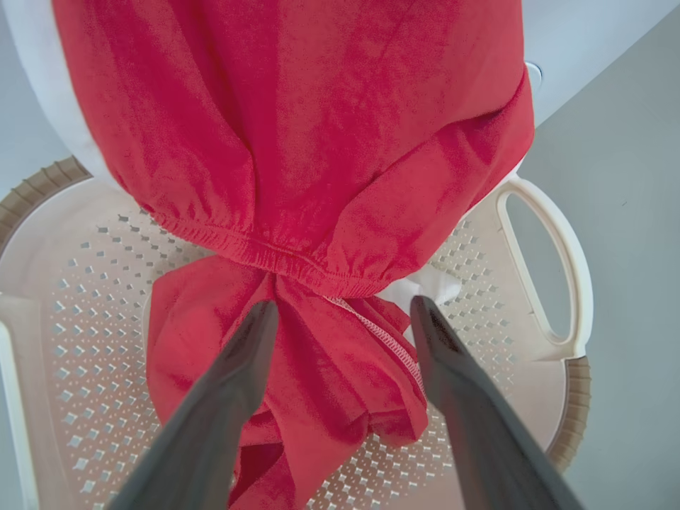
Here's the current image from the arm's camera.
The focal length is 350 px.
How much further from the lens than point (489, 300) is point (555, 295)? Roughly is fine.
0.12 metres.
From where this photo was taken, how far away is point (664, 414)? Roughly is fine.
0.32 metres.
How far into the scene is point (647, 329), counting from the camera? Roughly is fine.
0.33 metres.
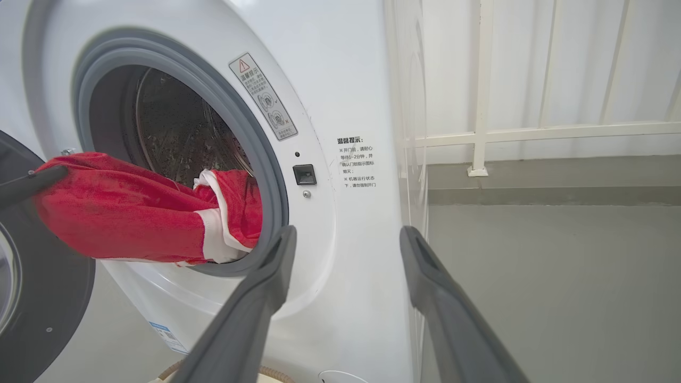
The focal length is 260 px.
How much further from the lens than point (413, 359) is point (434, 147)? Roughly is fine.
0.65 metres.
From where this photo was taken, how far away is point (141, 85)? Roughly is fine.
0.35 metres.
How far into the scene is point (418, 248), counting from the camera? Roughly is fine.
0.09 metres.
